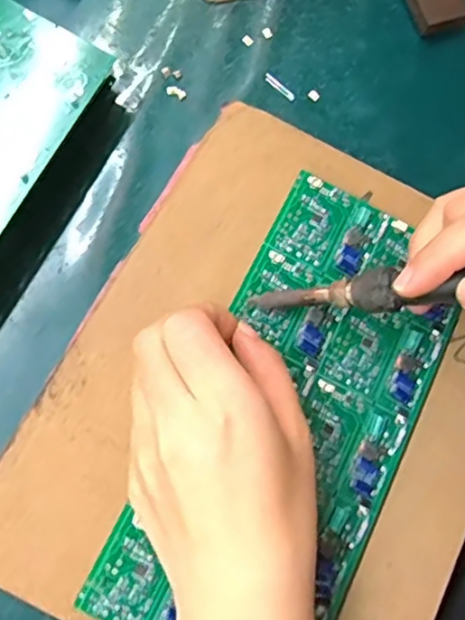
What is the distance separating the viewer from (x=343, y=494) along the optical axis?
30.7 cm

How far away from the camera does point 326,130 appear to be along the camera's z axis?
34.9 centimetres

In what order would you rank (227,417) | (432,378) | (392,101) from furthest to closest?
(392,101) > (432,378) > (227,417)

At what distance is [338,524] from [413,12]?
29.4cm

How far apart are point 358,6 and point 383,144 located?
94 millimetres

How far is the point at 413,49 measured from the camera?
1.159 ft

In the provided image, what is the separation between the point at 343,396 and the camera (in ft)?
1.017

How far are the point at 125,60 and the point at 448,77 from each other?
0.201 metres

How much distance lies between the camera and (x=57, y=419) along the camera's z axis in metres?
0.314

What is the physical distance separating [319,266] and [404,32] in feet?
0.552

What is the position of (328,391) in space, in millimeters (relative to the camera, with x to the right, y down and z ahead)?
(48, 38, 309)

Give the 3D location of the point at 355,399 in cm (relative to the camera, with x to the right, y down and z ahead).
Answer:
(6.2, 4.1, 31.0)

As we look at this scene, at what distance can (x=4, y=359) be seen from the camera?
0.326 metres

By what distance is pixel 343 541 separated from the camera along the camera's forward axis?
0.306 metres

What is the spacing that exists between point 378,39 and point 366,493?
0.259 m

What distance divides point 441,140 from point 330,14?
10.6 cm

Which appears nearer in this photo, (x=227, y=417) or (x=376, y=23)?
(x=227, y=417)

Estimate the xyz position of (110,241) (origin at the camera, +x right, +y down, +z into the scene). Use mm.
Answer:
(-65, -39, 336)

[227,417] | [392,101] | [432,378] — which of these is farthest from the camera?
[392,101]

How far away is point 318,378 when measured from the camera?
30.9 cm

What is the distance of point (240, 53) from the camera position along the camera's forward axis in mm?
348
